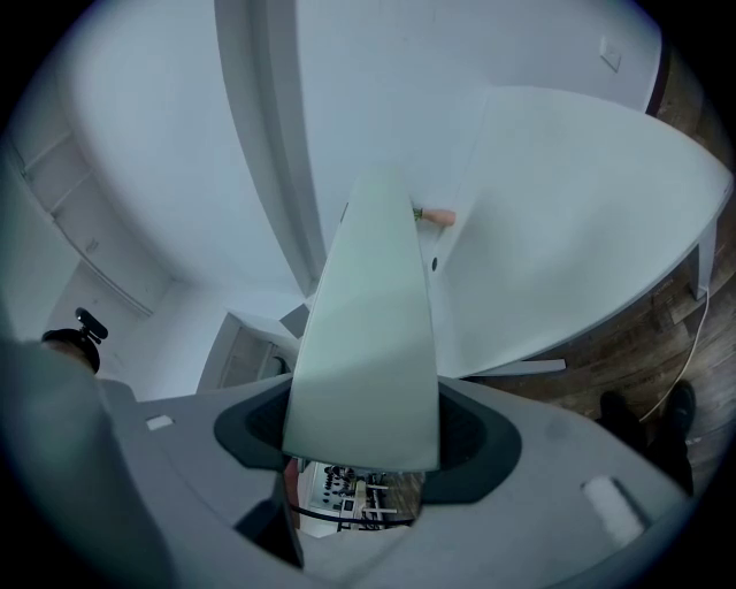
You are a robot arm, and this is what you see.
From the camera, how far is the point at (x=329, y=357)? 3.6 inches
What's the depth to the board? 4.0 inches
